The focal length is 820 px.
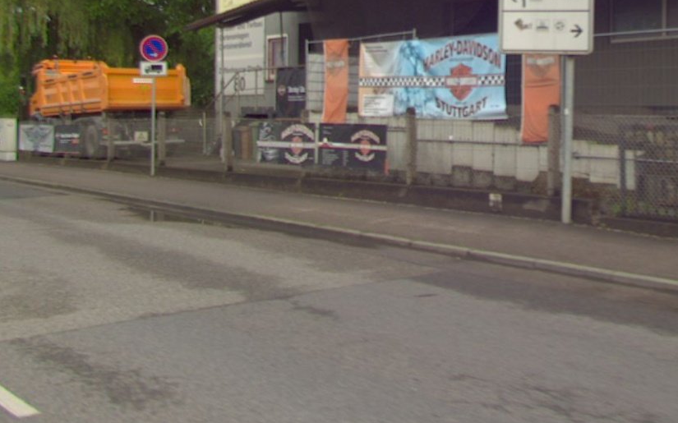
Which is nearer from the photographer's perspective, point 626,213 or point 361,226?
point 626,213

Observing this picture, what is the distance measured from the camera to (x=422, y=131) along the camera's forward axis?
1439 centimetres

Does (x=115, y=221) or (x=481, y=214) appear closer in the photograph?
(x=481, y=214)

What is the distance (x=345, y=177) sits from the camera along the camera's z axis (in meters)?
16.8

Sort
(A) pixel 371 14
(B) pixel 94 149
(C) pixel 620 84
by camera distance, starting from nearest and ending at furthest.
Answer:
(C) pixel 620 84 < (A) pixel 371 14 < (B) pixel 94 149

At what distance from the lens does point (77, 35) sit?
37851 mm

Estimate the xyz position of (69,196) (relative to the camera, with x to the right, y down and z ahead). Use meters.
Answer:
(-5.70, -0.39, 19.19)

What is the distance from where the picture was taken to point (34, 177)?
23661 mm

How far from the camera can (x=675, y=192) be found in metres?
10.2

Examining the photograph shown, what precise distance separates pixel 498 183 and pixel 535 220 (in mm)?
2193

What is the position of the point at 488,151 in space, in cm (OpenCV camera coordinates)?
(248, -94, 1339)

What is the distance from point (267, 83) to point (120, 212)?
12089mm

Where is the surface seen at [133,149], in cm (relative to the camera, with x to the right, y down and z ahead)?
(-608, -192, 2632)

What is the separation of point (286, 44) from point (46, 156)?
790cm

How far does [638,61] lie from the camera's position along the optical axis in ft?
50.8

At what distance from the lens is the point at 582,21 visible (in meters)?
10.2

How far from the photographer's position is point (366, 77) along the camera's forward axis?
18.5 m

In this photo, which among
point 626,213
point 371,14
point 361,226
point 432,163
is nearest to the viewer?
point 626,213

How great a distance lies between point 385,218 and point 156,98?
1602 cm

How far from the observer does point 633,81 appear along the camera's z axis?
15.6 metres

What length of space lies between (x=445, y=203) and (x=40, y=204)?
8.57 m

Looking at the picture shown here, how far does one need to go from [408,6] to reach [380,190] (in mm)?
8614

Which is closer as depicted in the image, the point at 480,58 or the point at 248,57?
the point at 480,58
